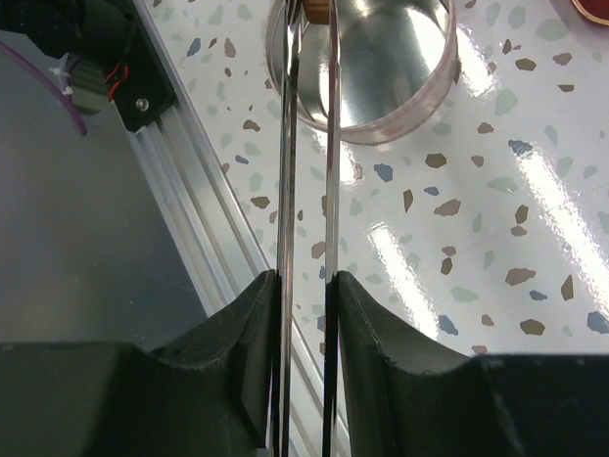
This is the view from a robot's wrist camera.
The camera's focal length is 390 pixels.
How much distance separates the camera from the spot at pixel 265,197?
~369 mm
Q: distance between the spot at pixel 495,340 and the spot at pixel 304,409?
~183 mm
What's the camera depth reading for the spot at pixel 181,140?
~405 mm
